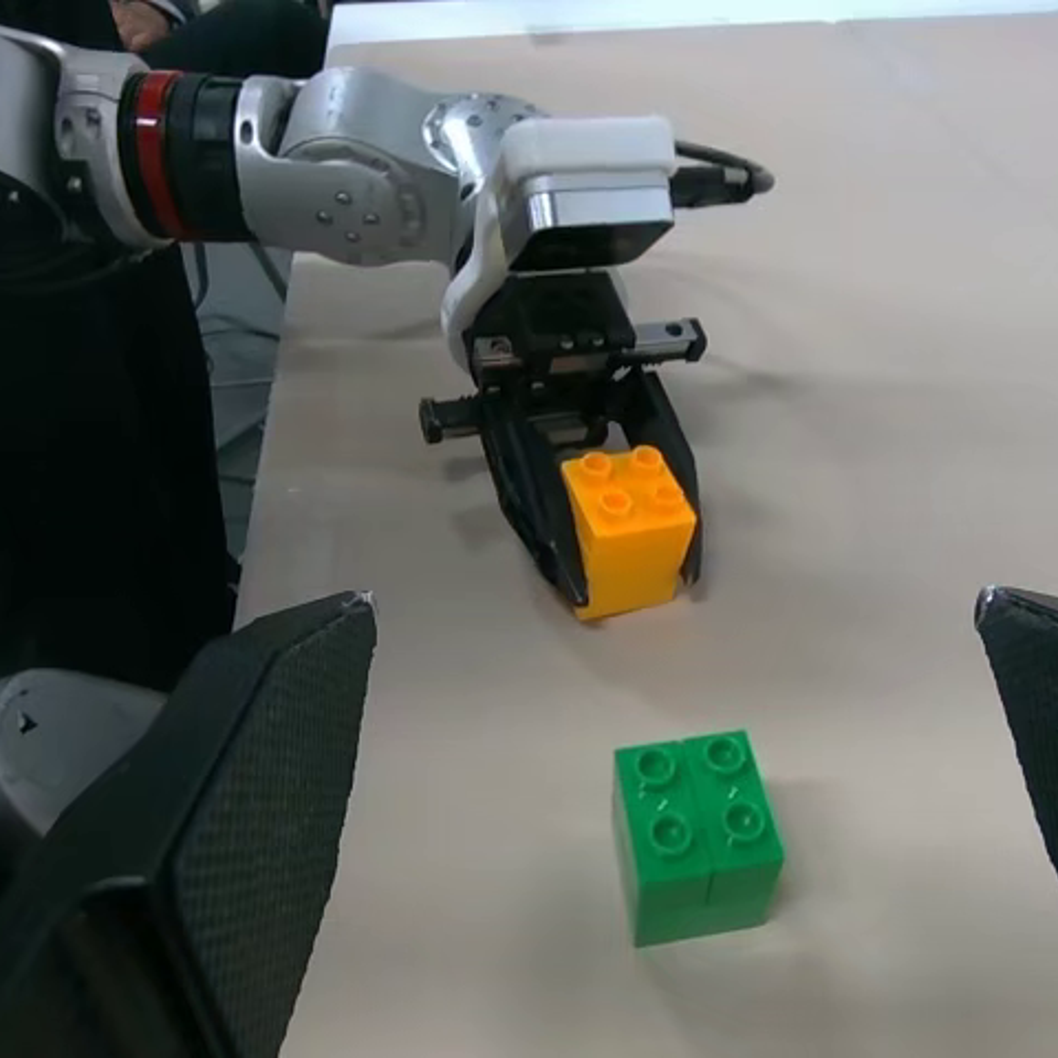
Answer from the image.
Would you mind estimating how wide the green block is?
roughly 3.2 centimetres
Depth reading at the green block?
roughly 18.1 centimetres
